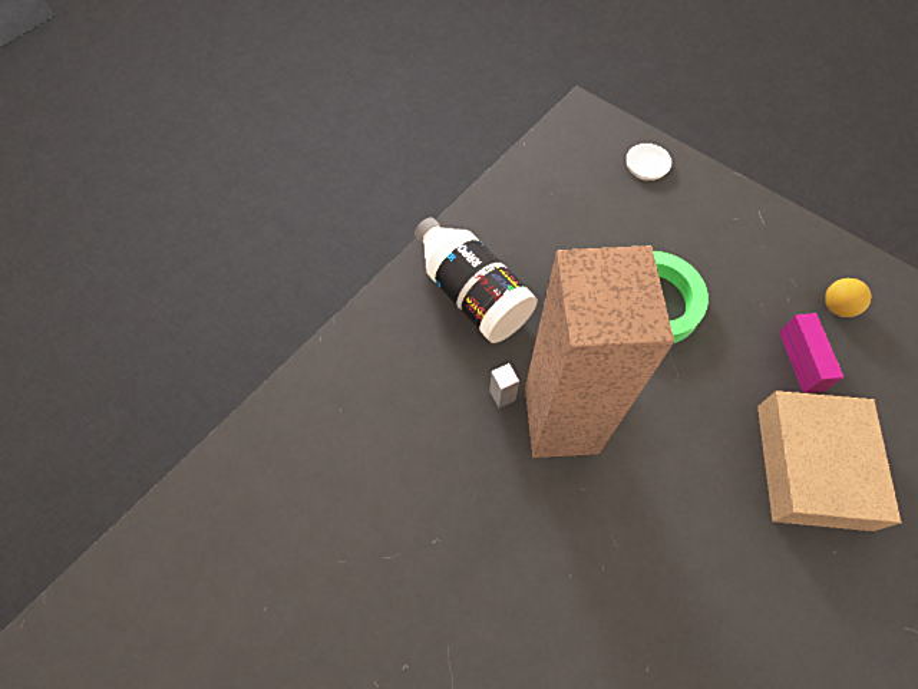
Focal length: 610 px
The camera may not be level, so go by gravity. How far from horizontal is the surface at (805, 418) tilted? 0 degrees
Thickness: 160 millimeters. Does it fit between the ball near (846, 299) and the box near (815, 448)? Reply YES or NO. NO
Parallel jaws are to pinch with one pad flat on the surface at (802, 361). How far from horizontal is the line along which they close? 0 degrees
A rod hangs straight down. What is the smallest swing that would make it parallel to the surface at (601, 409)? 0 degrees
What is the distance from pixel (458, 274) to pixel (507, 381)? 128 millimeters
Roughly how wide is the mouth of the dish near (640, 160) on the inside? 52 millimeters
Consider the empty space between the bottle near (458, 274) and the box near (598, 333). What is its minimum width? 58 millimeters
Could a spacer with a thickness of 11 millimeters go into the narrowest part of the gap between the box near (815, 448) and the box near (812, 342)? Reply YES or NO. YES
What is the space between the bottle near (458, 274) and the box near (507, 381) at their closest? 43 millimeters
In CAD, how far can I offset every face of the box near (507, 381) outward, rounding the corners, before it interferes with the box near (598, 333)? 11 millimeters
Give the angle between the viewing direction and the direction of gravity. 27 degrees
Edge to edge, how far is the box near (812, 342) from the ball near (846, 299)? 36 millimeters
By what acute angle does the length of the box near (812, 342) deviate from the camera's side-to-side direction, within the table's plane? 84 degrees
